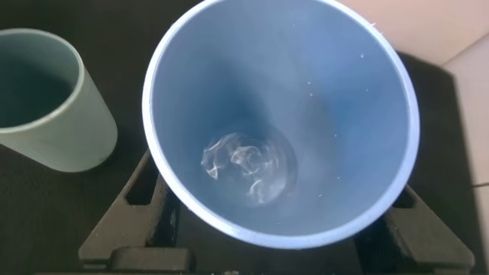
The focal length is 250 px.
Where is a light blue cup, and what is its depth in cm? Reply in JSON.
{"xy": [277, 72], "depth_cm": 11.9}
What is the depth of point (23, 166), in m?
0.216
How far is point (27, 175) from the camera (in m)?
0.214
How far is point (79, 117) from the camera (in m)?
0.158
